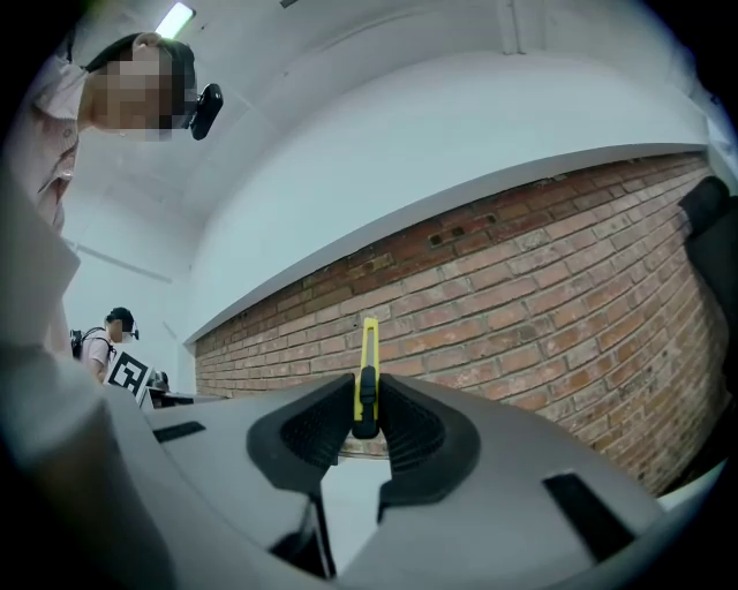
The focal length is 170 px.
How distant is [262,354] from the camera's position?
75.6 cm

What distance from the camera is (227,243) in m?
1.019

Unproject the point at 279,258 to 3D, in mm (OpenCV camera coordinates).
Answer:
(-356, -132, 633)

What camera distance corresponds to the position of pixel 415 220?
0.506 metres

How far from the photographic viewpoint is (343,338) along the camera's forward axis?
0.581 meters

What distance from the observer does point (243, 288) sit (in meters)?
0.717

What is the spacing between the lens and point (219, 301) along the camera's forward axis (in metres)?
0.842

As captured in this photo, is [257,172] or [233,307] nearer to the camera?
[233,307]

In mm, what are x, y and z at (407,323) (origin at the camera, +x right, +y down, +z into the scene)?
(110, 91, 500)

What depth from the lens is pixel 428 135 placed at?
0.479 m

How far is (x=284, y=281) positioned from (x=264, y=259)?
14.4cm

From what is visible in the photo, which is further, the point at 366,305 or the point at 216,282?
the point at 216,282

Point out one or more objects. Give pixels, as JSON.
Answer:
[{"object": "knife", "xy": [366, 370]}]

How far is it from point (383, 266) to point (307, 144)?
1.029 metres

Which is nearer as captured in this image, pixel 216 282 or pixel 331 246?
pixel 331 246

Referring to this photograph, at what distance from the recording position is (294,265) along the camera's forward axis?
589 mm

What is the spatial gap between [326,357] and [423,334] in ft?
1.135

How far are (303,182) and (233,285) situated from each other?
640mm
